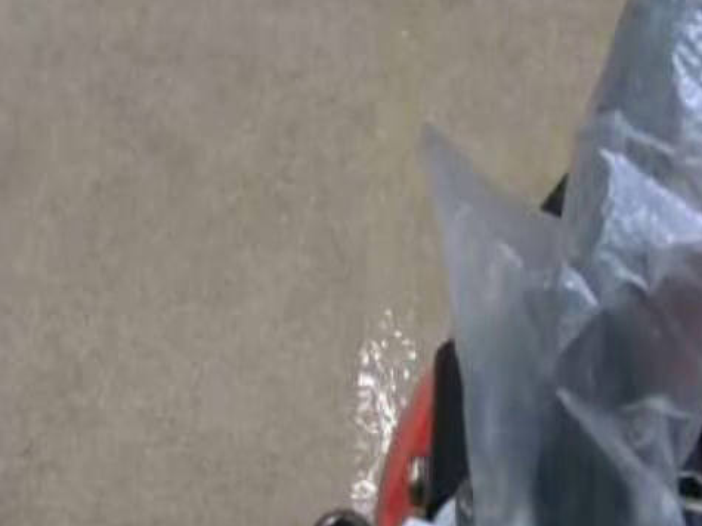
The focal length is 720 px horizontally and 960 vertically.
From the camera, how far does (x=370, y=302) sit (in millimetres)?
576

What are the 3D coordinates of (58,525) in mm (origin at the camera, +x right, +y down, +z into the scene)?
(-185, 128, 495)

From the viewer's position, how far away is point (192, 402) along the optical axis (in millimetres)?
537

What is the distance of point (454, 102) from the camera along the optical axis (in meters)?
0.700

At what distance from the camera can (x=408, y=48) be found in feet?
2.462

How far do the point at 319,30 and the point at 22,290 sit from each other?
13.35 inches

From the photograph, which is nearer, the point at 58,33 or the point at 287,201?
the point at 287,201

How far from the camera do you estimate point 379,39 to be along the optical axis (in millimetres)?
762

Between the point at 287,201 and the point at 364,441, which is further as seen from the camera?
the point at 287,201

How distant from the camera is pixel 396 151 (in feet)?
2.192

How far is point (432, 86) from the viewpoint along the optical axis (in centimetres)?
71.6

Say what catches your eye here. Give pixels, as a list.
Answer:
- crinkled clear plastic bag [636, 240]

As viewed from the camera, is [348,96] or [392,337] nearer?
[392,337]

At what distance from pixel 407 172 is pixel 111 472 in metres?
0.303

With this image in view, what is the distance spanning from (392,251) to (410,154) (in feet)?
0.301

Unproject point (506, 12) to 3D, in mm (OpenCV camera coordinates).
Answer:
(171, -204, 779)

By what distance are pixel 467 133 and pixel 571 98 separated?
4.42 inches

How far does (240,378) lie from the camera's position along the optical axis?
54.5 centimetres
